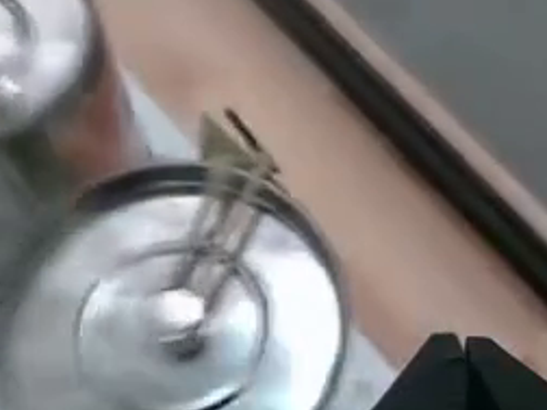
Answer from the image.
[request] I want to know how far pixel (x=448, y=161) is from pixel (x=27, y=79). Report lengths in mm. Answer in a sentence.
[reply] My estimate is 277 mm.
[request] Tell me the depth offset from pixel (x=37, y=35) to pixel (x=402, y=168). Report lengths in mm. Tell me briefly.
[reply] About 226 mm.
[request] What's the depth to pixel (x=519, y=135)? Report lengths in mm. Tell me briefly.
[reply] Around 1420 mm.
[request] Find which of pixel (x=448, y=161) and pixel (x=27, y=79) lies farther from the camera. Answer in a sentence.
[reply] Pixel (x=448, y=161) is further.
